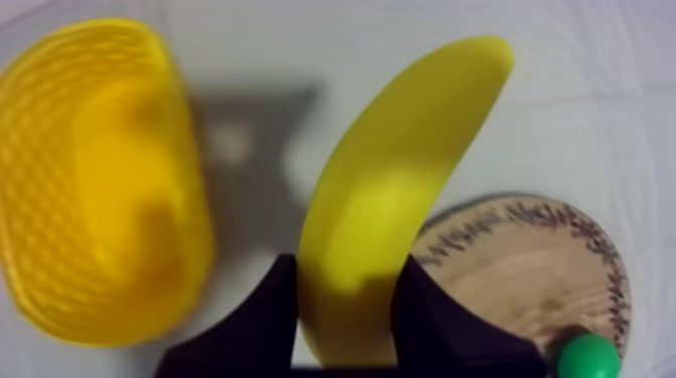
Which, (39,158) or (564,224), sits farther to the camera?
(564,224)

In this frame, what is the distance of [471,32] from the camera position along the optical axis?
1.121 ft

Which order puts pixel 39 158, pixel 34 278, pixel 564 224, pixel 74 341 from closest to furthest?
pixel 74 341 < pixel 34 278 < pixel 39 158 < pixel 564 224

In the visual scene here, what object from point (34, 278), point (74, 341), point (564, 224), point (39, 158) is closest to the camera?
point (74, 341)

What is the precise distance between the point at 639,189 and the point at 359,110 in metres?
0.333

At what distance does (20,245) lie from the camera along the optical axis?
0.817 feet

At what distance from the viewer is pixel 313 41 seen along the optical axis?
1.111 ft

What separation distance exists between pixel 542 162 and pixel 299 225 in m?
0.242

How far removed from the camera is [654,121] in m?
0.347

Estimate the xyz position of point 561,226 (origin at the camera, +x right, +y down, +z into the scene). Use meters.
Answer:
(0.220, 0.034, 0.336)

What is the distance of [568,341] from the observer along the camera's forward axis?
0.337 metres

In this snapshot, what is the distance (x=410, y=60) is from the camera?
0.341m

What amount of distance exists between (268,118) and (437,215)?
17.2cm

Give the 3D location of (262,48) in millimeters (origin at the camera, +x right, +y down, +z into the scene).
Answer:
(-70, -132, 337)

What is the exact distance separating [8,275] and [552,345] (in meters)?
0.520

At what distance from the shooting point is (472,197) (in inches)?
13.37

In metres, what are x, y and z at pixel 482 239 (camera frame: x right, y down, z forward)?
(0.130, 0.043, 0.331)

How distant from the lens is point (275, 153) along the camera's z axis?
338 mm

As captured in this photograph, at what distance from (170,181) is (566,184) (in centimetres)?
38.2

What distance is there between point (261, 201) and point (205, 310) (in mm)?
116

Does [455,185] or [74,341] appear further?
[455,185]

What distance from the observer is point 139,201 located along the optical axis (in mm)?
327
